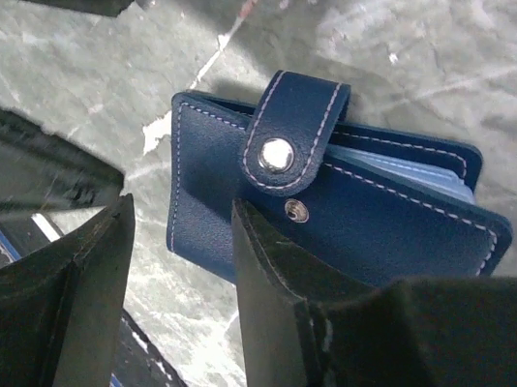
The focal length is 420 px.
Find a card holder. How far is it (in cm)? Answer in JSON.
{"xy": [359, 188], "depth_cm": 11.3}
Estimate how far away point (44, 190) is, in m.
0.10
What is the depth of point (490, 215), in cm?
9.9
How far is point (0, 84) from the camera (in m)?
0.24
